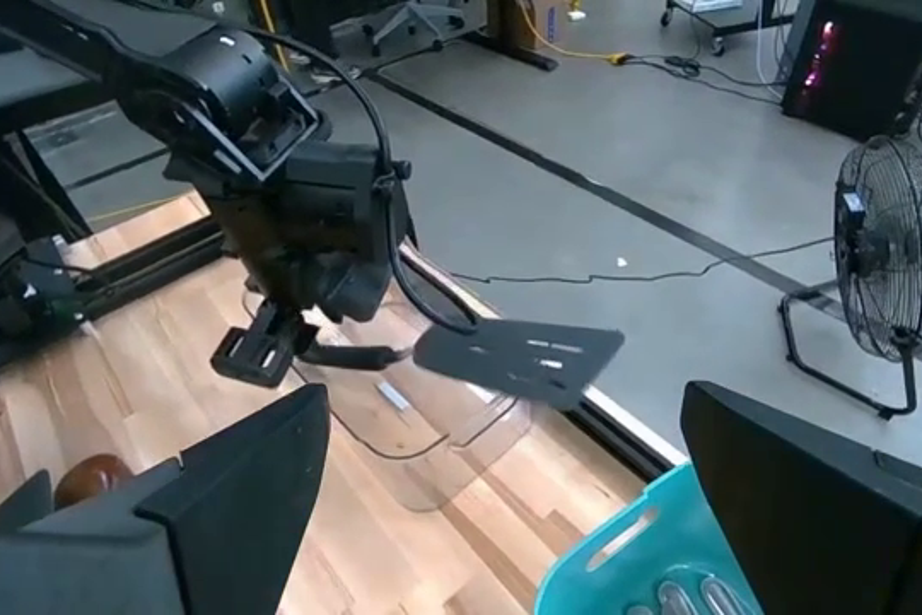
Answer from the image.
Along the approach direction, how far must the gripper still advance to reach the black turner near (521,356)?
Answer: Looks like 11.1 in.
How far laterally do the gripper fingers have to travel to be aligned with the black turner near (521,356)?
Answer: 1.3 in to the right, roughly.
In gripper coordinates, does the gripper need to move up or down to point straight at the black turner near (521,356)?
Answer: Shift down.
